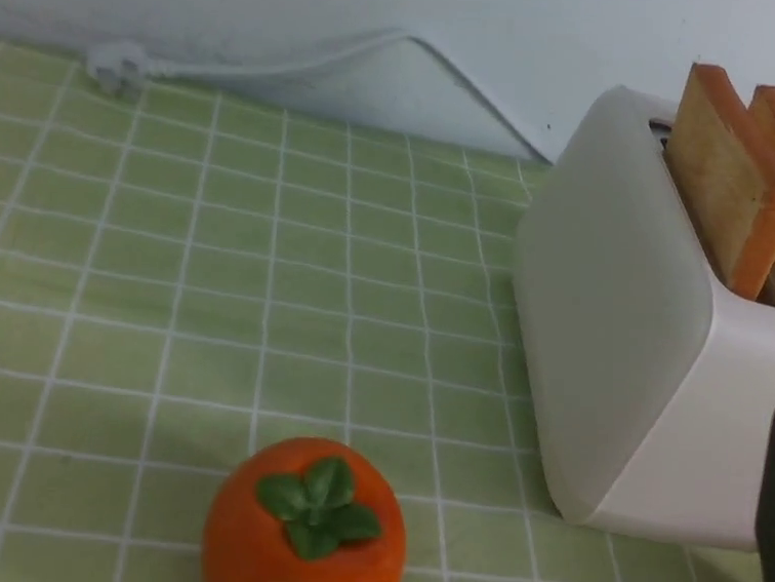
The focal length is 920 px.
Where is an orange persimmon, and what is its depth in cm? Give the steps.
Location: (244, 532)
Endpoints: (209, 514), (401, 514)
Span in the image = 401 - 209 = 192 px
Actual span ≈ 7.8 cm
Depth = focal length · actual span / span in the image = 920 · 7.8 / 192 = 37.4 cm
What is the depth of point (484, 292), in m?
0.634
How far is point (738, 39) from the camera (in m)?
0.690
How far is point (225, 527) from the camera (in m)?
0.355
